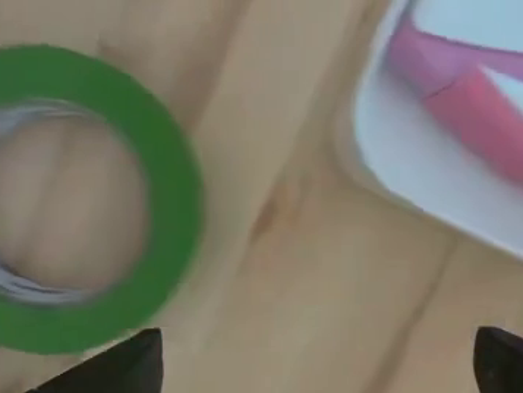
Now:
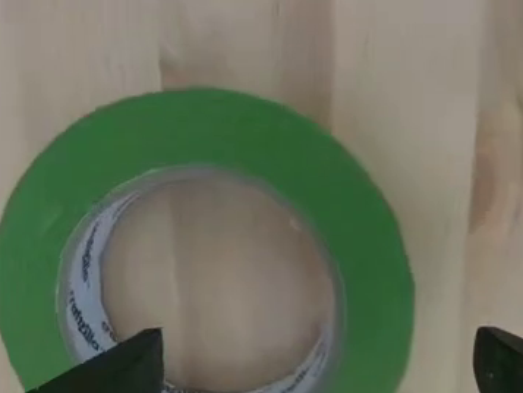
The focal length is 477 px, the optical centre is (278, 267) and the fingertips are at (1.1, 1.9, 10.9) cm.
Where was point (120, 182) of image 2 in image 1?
[37, 97]
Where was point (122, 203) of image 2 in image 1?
[30, 112]
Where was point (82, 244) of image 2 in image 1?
out of view
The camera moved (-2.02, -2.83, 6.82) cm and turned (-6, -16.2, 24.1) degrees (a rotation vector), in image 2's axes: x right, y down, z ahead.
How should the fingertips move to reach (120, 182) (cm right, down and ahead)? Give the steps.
Match in image 1: (37, 97)
Lens distortion: small
Without the rotation = (37, 97) rotated by (6, 16.2, -24.1) degrees = (128, 142)
Shift in y = 142 - 182 = -40 px
Pixels from centre = 142 - 267 = -125 px
Depth = (focal length * move down - pixels from centre * move ahead) / shift = (477 * (-2.83) - (-125) * 6.82) / (-40) = (-1349.91 - (-852.5)) / (-40) = -497.41 / (-40) = 12.4 cm
Right of the camera = (x - centre x) * depth / focal length = (120 - 278) * 12.4 / 477 = -4.1 cm
Down from the camera = (y - centre y) * depth / focal length = (182 - 267) * 12.4 / 477 = -2.2 cm
Offset = (right, down, depth) - fingertips = (-4.1, -2.2, 12.4) - (1.1, 1.9, 10.9) = (-5.2, -4.1, 1.5) cm
Would closing now pinch that exact spot? no
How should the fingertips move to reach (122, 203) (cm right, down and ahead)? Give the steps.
Match in image 1: (30, 112)
Lens distortion: small
Without the rotation = (30, 112) rotated by (6, 16.2, -24.1) degrees = (129, 157)
Shift in y = 157 - 203 = -46 px
Pixels from centre = 157 - 267 = -110 px
Depth = (focal length * move down - pixels from centre * move ahead) / shift = (477 * (-2.83) - (-110) * 6.82) / (-46) = (-1349.91 - (-750.2)) / (-46) = -599.71 / (-46) = 13.0 cm
Right of the camera = (x - centre x) * depth / focal length = (122 - 278) * 13.0 / 477 = -4.3 cm
Down from the camera = (y - centre y) * depth / focal length = (203 - 267) * 13.0 / 477 = -1.7 cm
Offset = (right, down, depth) - fingertips = (-4.3, -1.7, 13.0) - (1.1, 1.9, 10.9) = (-5.4, -3.6, 2.1) cm
Would closing now pinch that exact spot? no
